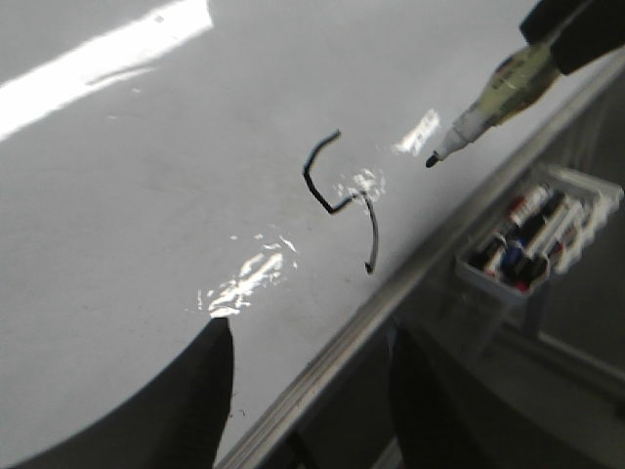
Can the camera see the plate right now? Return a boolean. false
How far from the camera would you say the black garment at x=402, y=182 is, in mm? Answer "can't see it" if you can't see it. can't see it
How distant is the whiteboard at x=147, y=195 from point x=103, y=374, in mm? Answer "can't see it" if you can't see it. 99 millimetres
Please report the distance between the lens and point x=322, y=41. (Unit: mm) 355 millimetres
